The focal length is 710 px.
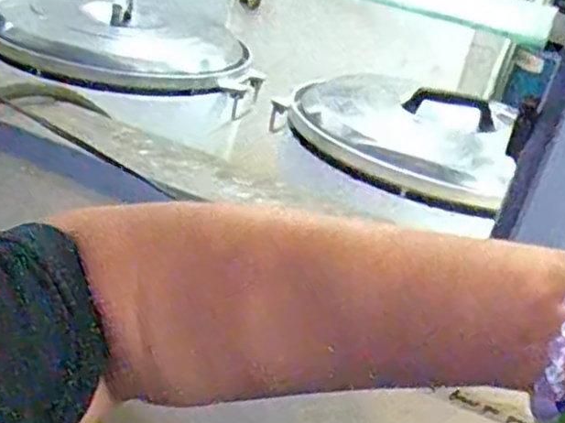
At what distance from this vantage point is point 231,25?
237.9 cm

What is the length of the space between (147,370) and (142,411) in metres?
0.470

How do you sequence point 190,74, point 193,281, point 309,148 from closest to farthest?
point 193,281, point 309,148, point 190,74

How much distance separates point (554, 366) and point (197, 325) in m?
0.139

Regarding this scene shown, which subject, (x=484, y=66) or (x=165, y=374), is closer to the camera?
(x=165, y=374)

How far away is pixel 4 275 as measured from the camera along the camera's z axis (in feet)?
0.924

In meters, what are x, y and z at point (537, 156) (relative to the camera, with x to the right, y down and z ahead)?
(0.208, -0.045, 0.598)

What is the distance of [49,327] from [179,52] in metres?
0.884

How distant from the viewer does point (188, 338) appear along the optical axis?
0.294 metres

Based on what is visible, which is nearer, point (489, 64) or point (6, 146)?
point (6, 146)

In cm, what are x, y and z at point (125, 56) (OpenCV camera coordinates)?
(-24.5, -24.3, 111.9)

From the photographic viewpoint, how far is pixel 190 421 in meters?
0.757

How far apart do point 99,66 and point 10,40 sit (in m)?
0.185

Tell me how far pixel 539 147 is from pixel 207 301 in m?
0.402

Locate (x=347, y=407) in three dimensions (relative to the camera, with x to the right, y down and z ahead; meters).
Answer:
(0.066, 0.201, 0.726)

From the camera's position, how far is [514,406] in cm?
64.0

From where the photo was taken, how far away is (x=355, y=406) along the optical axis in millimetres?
725

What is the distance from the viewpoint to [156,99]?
3.620 ft

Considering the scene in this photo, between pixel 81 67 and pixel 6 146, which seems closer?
pixel 6 146

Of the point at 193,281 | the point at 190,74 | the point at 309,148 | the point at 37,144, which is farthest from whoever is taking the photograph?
the point at 190,74

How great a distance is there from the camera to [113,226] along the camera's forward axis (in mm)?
311

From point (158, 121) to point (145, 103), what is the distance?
52 mm

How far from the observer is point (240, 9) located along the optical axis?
230.5cm
